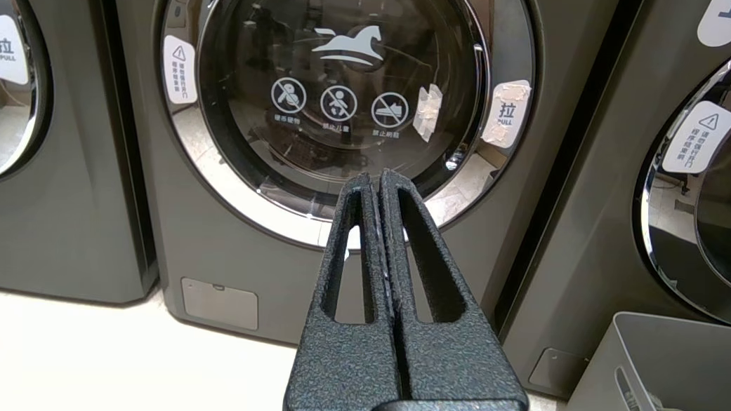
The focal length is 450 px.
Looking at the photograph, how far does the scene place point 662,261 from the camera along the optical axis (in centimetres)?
75.6

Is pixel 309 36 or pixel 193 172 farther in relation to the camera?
pixel 193 172

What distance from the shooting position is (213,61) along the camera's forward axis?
67.1 cm

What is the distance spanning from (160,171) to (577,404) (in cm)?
85.9

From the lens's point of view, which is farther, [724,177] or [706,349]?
[706,349]

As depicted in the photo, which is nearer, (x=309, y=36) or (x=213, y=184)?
(x=309, y=36)

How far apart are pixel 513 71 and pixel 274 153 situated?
15.08 inches

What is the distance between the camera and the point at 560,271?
819mm

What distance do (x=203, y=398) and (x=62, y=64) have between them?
0.649m

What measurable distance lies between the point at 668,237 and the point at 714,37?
0.297m

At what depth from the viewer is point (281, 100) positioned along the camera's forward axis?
70.0 cm

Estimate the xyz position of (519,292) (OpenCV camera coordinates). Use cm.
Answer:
(29.8, 16.8, 91.2)

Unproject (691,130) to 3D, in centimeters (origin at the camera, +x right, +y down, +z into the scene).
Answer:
(44.2, -10.2, 64.7)

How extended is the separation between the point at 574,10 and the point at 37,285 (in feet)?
3.784

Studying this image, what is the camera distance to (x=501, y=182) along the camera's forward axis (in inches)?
29.96

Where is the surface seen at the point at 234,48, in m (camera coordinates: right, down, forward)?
(-0.194, -0.231, 0.662)

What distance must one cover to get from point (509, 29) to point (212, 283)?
27.82 inches

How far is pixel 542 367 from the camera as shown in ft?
3.087

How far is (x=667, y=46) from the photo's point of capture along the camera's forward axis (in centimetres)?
60.8

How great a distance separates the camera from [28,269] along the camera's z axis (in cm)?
96.0

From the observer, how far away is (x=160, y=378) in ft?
2.953
